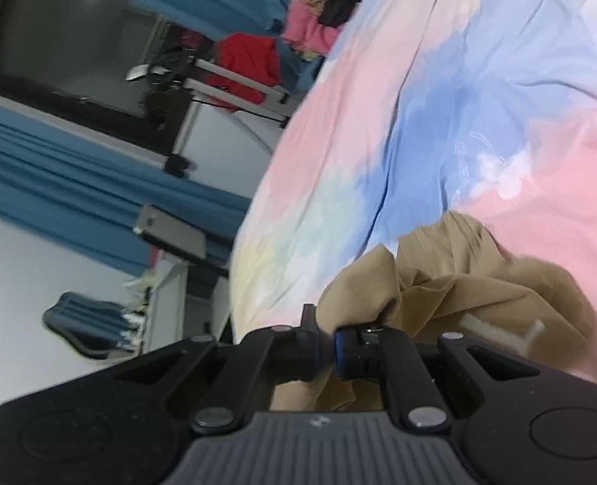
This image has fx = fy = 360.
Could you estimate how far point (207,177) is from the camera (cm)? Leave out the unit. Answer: 193.4
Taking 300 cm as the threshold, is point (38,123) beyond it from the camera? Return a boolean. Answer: false
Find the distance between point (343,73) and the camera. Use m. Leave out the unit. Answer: 0.592
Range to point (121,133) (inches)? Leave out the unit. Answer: 71.6
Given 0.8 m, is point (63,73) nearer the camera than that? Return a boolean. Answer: false
